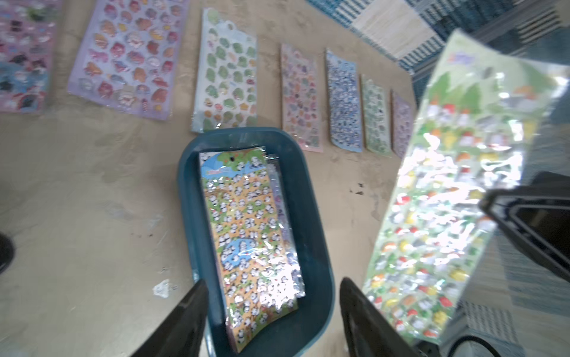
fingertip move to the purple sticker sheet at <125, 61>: 18.0 centimeters to the left; 9.2 centimeters up; 20.8 centimeters forward.
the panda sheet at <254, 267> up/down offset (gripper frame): 13.5 centimeters down.
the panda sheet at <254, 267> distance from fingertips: 18.3 centimeters.
